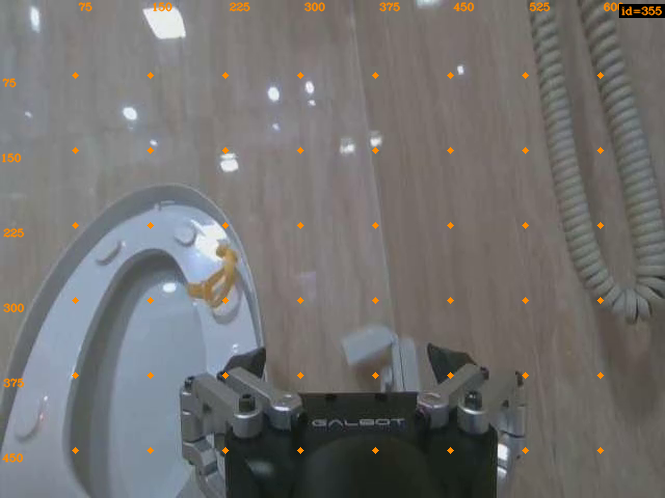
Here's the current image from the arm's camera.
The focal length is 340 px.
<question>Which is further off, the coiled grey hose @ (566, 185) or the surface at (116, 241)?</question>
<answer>The surface at (116, 241).</answer>
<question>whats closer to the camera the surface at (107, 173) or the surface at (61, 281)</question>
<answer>The surface at (61, 281).</answer>
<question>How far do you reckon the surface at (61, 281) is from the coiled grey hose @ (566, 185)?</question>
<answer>74.0 centimeters.</answer>
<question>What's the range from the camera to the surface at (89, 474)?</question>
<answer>50.4 centimeters.</answer>
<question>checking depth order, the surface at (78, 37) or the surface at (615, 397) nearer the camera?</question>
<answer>The surface at (615, 397).</answer>
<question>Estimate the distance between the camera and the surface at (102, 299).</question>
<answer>57.5 centimeters.</answer>
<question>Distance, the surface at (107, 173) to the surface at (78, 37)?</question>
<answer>28.5 centimeters.</answer>
